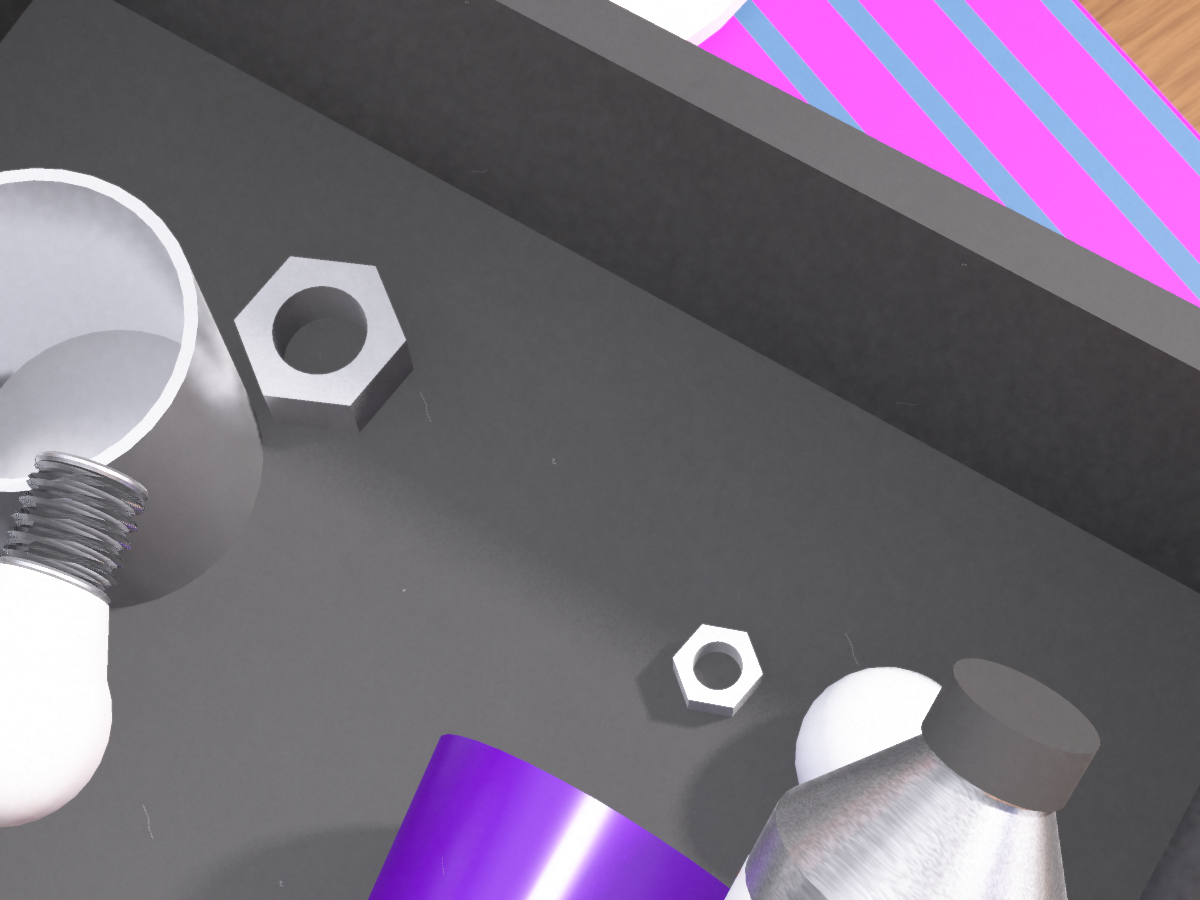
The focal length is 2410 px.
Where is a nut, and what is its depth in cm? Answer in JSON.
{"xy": [304, 304], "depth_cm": 62.3}
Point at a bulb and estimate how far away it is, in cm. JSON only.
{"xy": [58, 630], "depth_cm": 48.8}
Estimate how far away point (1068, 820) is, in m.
0.585
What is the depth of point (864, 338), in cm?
58.2
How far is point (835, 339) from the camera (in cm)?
59.2
